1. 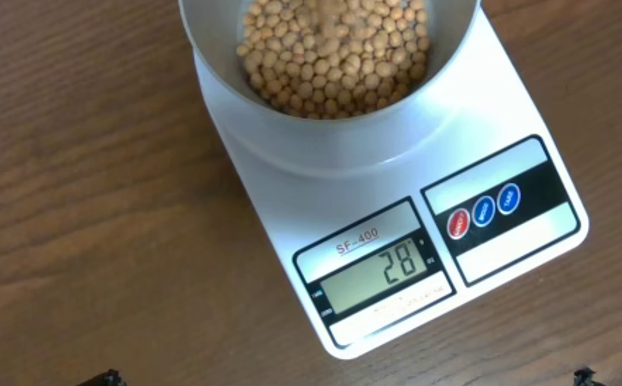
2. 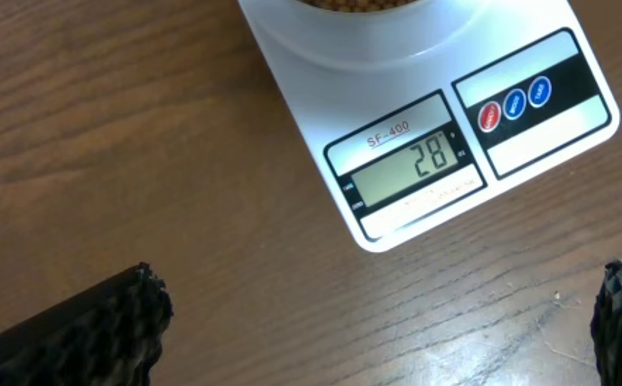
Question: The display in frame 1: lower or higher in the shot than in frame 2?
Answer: lower

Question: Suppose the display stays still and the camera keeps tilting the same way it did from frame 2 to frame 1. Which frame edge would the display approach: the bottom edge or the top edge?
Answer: the bottom edge

